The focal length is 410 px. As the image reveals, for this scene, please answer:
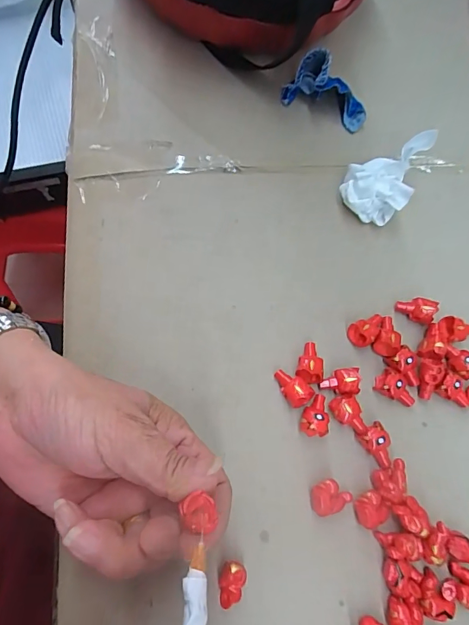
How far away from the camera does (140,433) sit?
183mm

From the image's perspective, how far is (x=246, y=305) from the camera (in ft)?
0.916

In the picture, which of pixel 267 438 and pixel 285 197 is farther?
pixel 285 197

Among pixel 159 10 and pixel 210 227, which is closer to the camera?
pixel 210 227

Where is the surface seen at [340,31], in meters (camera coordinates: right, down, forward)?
(0.103, -0.278, 0.422)

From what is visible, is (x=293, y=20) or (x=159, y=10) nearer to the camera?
(x=293, y=20)

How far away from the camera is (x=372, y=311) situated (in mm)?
282

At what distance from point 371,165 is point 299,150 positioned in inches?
2.37

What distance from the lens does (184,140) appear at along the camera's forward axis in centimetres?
32.3

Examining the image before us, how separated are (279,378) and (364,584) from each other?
4.83 inches

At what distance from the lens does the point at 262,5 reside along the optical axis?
1.009 ft

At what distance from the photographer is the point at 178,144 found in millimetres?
320

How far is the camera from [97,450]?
0.574ft

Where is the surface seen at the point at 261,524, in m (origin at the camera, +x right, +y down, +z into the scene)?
(0.016, 0.122, 0.229)

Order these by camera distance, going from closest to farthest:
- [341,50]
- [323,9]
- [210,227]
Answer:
1. [210,227]
2. [323,9]
3. [341,50]

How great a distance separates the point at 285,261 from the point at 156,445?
0.164 meters

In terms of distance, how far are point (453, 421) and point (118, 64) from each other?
383mm

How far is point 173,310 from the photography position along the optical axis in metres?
0.277

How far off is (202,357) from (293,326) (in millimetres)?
65

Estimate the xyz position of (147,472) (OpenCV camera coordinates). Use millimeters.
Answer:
(-40, 72, 178)

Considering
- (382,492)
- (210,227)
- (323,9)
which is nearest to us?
(382,492)

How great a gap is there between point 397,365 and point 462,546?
0.106 metres

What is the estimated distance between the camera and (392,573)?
21.8 cm
